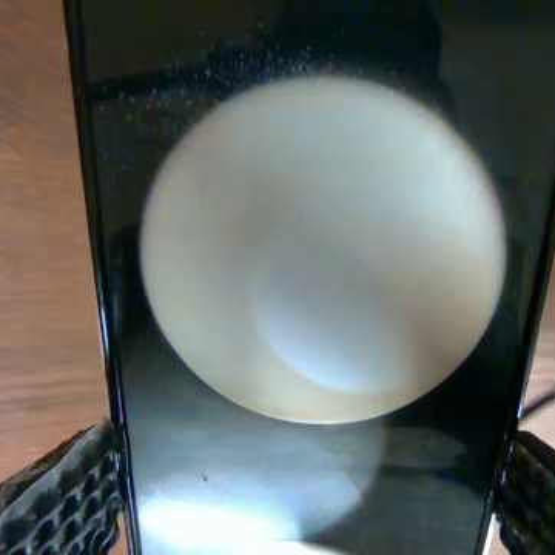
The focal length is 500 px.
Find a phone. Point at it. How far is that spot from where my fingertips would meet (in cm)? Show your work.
Where the fingertips would meet: pixel (314, 455), depth: about 9.5 cm
Phone: pixel (242, 480), depth: about 9.4 cm
Ahead = object depth - fingertip depth = 9.4 - 9.5 = -0.1 cm
Right of the fingertips: about -1.4 cm
Down from the fingertips: about 0.4 cm
Total distance = sqrt(ahead^2 + right^2 + down^2) = sqrt((-0.1)^2 + (-1.4)^2 + 0.4^2) = 1.5 cm
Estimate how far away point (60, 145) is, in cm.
16.7
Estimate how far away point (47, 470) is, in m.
0.072
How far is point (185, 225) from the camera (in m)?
0.077
